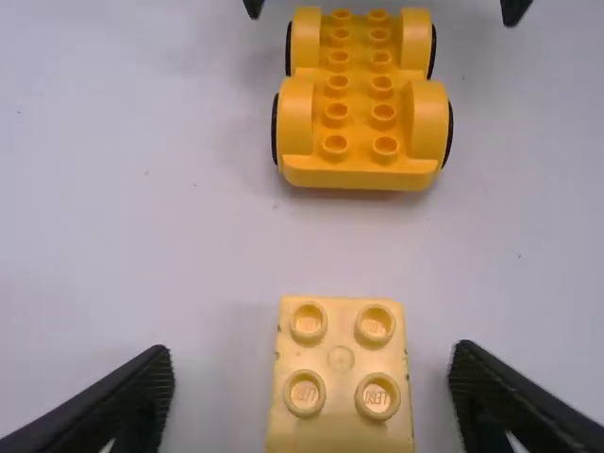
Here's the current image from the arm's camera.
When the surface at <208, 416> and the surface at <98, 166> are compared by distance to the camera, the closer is the surface at <208, 416>.
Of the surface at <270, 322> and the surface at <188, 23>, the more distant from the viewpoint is the surface at <188, 23>.
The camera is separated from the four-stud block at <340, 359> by 8.4 cm.
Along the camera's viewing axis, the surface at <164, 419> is 9.1 cm out.
